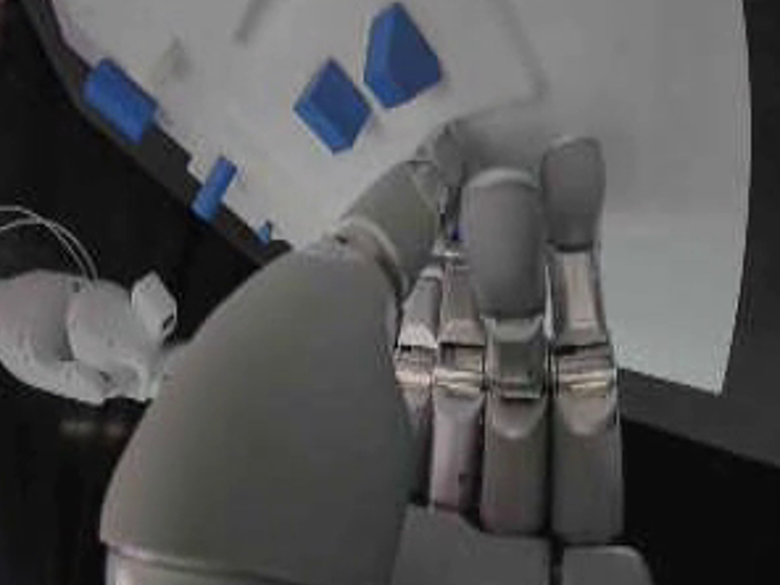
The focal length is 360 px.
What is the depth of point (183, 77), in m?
0.191
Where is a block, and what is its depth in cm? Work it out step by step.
Location: (404, 67)
Endpoints: (372, 26), (417, 94)
Apparent size = √((417 - 372)² + (94 - 26)²) = 82 px
True size ≈ 1.9 cm
Distance = focal length · true size / apparent size = 360 · 1.9 / 82 = 8.3 cm
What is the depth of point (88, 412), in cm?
88.1
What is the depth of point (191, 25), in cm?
13.9
